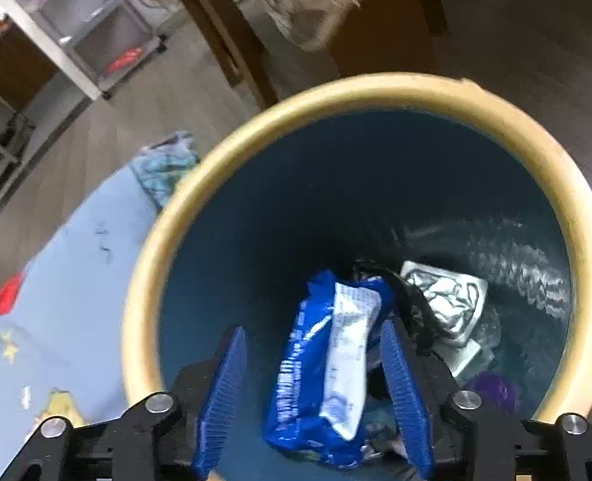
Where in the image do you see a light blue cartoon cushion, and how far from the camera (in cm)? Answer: (73, 275), 33.0 cm
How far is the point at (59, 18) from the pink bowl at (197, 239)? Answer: I don't see the pink bowl anywhere in the frame.
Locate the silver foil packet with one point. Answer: (445, 296)
